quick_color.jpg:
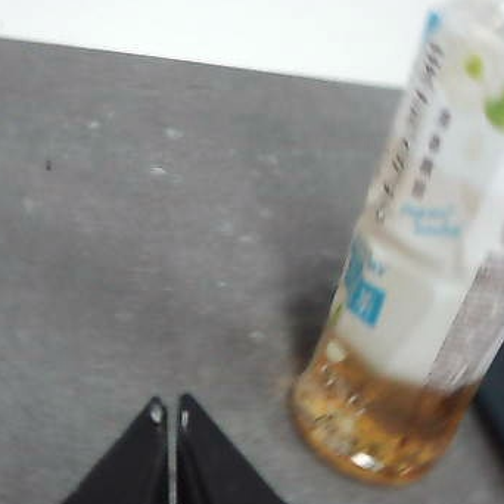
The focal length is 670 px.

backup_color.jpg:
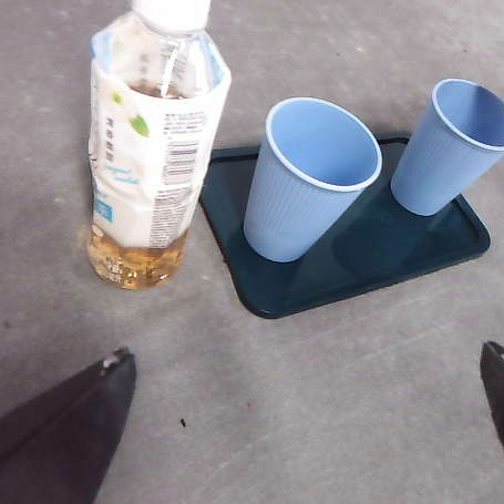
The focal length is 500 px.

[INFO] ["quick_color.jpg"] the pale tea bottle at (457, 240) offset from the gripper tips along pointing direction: 9.4 cm
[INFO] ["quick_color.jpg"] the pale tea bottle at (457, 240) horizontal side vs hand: Right
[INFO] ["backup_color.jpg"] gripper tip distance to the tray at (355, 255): 31.5 cm
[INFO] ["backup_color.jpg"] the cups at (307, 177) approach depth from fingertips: 19.7 cm
